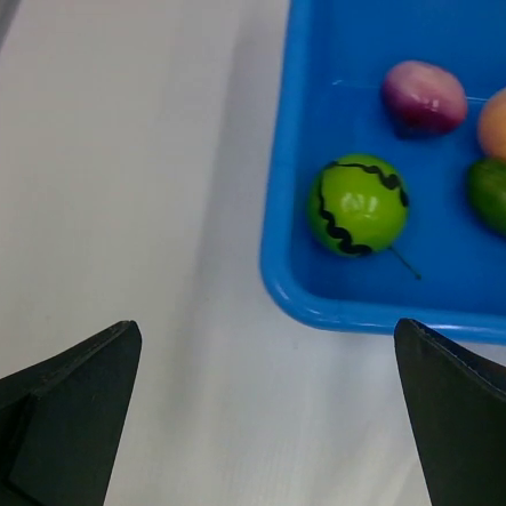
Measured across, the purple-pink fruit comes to 2.5 in.
